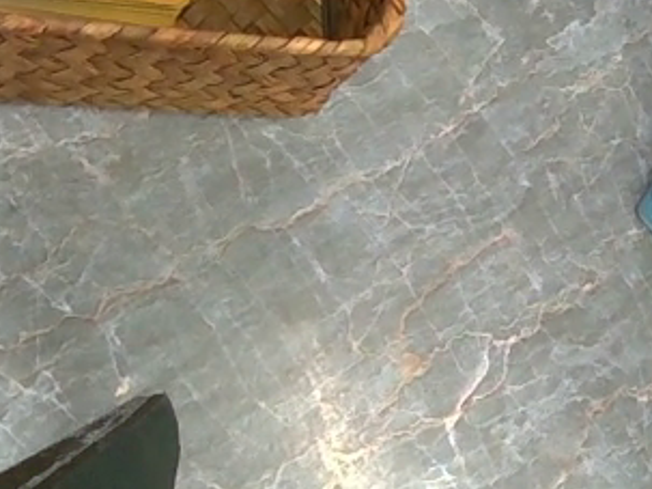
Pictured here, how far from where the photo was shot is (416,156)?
1.212ft

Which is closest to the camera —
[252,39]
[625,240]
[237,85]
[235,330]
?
[252,39]

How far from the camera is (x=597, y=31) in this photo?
40.2 centimetres

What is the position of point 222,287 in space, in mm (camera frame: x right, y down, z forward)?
(-35, 16, 341)

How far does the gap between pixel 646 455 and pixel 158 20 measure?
26.0 centimetres

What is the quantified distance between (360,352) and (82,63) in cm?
14.1

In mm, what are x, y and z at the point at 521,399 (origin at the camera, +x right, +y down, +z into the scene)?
(80, 63, 369)

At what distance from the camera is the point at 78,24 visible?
260mm

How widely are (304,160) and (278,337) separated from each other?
0.219 ft

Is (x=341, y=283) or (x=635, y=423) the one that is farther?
(x=635, y=423)

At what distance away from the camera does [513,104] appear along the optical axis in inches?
15.17

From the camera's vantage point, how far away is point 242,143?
35.0cm

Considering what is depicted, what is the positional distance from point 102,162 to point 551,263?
18.0cm

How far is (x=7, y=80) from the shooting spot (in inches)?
11.80

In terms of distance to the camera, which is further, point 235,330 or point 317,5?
point 317,5

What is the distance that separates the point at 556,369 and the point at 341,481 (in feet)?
0.333

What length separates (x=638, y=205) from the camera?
397 millimetres

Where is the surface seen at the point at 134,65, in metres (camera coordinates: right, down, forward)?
(-0.055, -0.052, 0.288)

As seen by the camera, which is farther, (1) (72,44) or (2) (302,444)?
(2) (302,444)

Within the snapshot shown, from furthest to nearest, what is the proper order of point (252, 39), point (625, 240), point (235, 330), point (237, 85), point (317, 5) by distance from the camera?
point (625, 240) > point (317, 5) > point (235, 330) > point (237, 85) > point (252, 39)

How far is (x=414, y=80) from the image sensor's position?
373 millimetres

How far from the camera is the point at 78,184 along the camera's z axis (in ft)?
1.089

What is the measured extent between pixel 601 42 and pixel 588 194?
6.9 centimetres
